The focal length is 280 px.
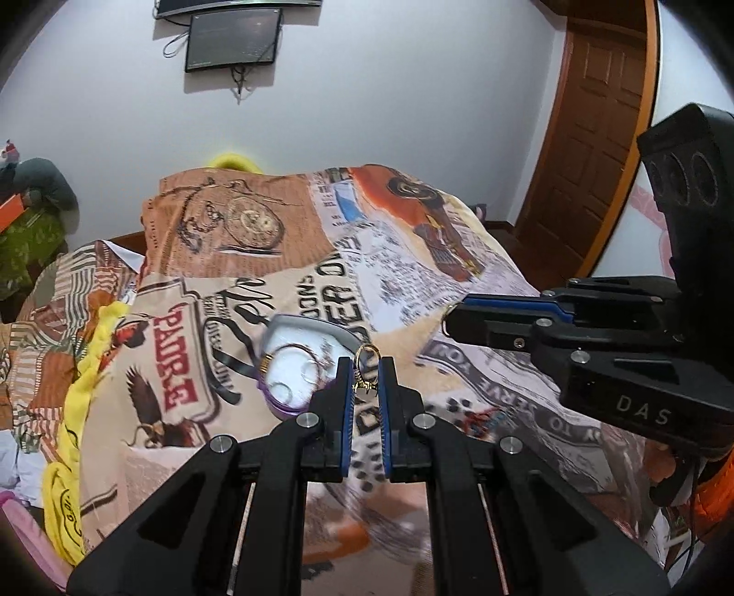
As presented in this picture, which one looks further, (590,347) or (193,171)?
(193,171)

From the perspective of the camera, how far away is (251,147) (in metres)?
1.11

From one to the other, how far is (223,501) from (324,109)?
143.6cm

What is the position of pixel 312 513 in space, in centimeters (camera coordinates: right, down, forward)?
(-4.0, 15.6, 15.5)

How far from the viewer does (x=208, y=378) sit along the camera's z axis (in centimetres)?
22.7

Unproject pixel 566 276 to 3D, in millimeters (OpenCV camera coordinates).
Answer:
(1404, -135, 1637)

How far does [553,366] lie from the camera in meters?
0.07

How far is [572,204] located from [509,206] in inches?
24.33

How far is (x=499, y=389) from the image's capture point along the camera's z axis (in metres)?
0.23

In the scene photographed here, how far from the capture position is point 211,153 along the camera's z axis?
103.7 cm

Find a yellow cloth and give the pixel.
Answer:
(87, 366)

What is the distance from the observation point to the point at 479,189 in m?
1.82

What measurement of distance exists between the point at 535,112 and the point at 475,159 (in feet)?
2.34

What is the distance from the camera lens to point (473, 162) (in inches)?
64.68

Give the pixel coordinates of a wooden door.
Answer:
(596, 137)

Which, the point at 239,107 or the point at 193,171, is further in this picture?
the point at 239,107

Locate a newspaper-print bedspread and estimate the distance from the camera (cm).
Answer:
(413, 274), 38.5 cm

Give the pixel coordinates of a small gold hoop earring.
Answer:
(364, 361)

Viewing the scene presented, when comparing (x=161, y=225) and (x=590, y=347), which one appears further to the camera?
(x=161, y=225)

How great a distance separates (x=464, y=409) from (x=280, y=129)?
4.408ft

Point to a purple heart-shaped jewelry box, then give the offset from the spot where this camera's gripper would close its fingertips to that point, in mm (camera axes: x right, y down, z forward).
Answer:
(293, 361), offset (-66, 25, 111)

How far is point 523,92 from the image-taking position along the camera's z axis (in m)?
1.36
